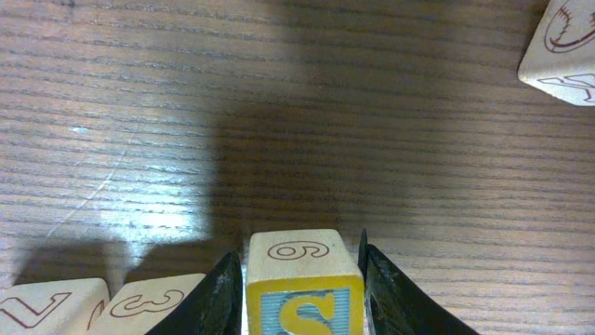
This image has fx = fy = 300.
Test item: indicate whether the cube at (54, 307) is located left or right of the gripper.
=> left
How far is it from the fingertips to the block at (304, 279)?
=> around 2.0 centimetres
